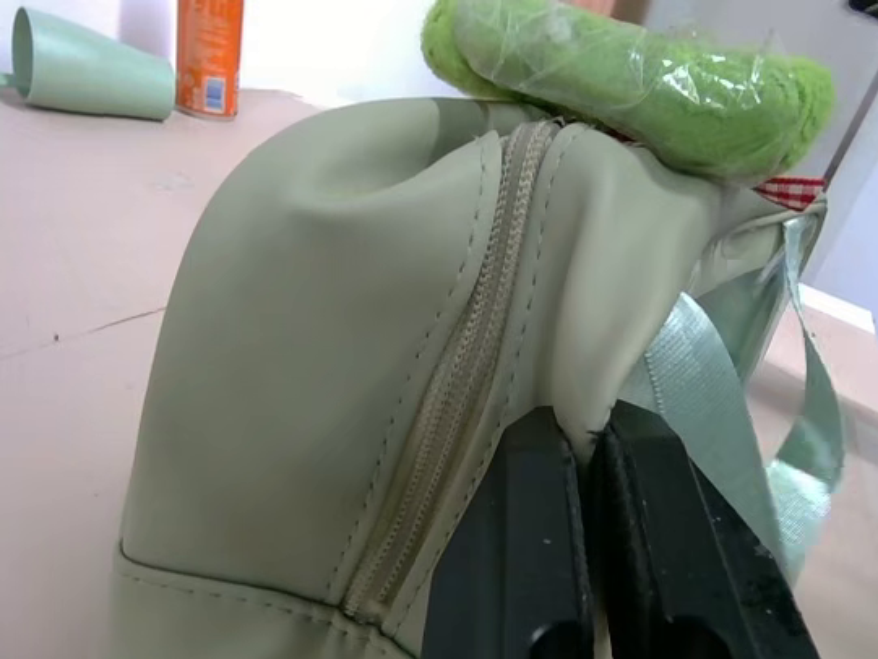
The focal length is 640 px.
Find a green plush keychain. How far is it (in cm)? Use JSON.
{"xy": [731, 114], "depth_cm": 10.4}
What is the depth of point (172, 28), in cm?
63.4
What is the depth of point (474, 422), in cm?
9.9
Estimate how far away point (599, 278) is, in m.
0.094
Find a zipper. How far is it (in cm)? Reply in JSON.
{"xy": [460, 385], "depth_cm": 9.8}
